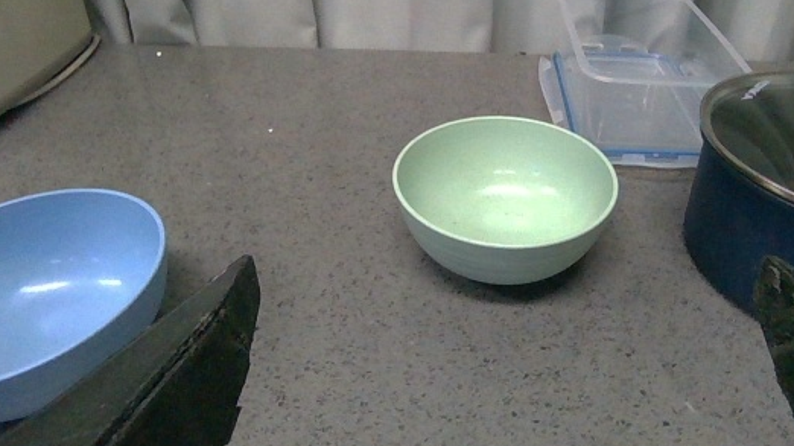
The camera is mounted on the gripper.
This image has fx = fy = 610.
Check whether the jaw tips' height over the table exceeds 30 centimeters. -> Nope
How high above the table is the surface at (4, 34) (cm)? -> 7.5 centimeters
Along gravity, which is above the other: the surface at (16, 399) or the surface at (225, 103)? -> The surface at (16, 399)
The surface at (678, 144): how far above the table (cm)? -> 1.6 centimeters
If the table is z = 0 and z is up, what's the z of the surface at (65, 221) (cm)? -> 3.8 centimeters
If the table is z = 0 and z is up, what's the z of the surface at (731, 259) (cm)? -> 2.8 centimeters
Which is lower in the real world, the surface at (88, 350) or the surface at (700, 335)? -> The surface at (700, 335)
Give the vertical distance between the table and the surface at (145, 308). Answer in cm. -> 4.4 centimeters
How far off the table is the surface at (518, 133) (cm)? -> 5.4 centimeters
